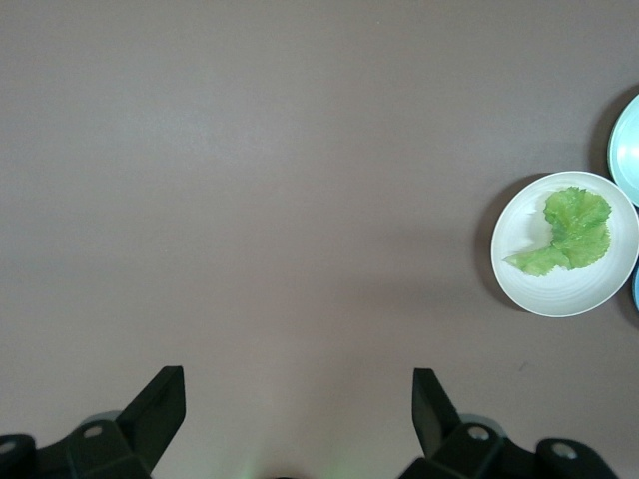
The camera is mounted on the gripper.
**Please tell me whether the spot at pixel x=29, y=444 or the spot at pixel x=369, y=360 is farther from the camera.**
The spot at pixel x=369, y=360

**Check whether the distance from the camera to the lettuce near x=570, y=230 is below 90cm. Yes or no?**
Yes

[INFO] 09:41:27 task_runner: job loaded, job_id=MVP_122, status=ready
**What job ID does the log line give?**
MVP_122

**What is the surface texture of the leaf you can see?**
The leaf looks crinkled, with ruffled edges.

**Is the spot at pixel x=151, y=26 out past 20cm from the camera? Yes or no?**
Yes

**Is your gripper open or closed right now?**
Your gripper is open, with its two fingers wide apart.

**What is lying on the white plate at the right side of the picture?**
A green lettuce leaf

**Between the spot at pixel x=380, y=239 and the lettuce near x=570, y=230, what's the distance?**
~29.1cm

